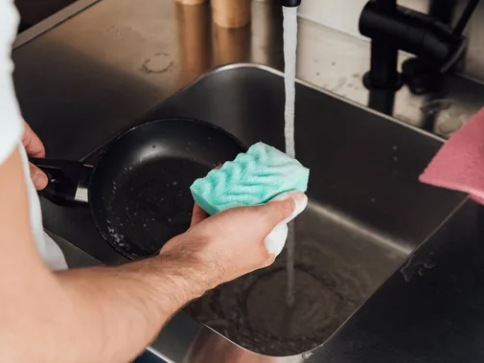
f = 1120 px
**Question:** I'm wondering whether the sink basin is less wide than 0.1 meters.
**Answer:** no

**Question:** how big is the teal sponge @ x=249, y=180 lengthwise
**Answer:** 0.13 meters

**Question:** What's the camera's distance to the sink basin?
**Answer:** 1.60 meters

